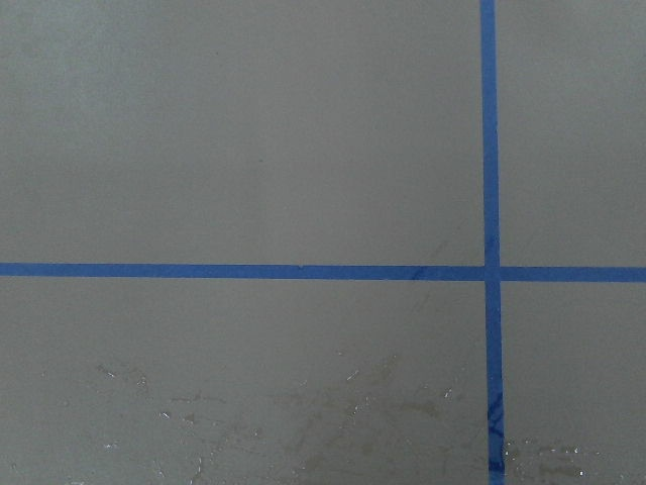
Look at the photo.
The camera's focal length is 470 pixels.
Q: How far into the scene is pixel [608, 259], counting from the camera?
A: Maybe 31.6 centimeters.
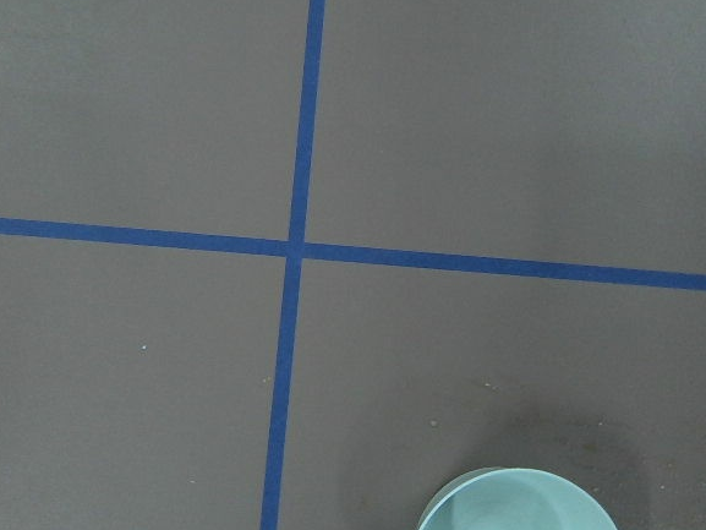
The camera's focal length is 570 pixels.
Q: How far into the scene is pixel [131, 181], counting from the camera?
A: Maybe 35.8 centimeters.
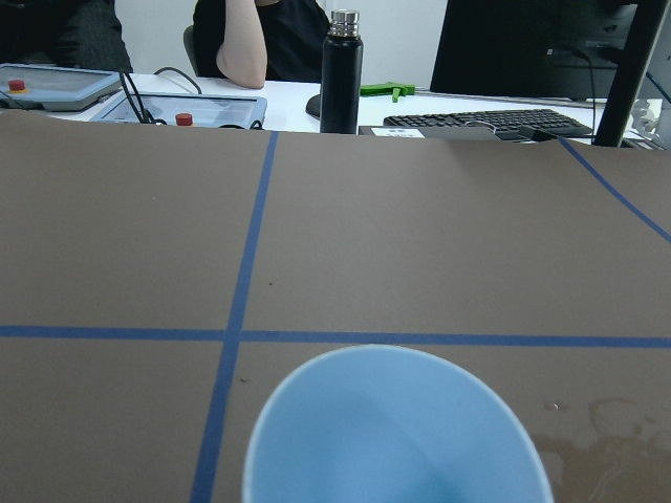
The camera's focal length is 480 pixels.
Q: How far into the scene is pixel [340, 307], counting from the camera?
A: Maybe 34.9 centimeters.
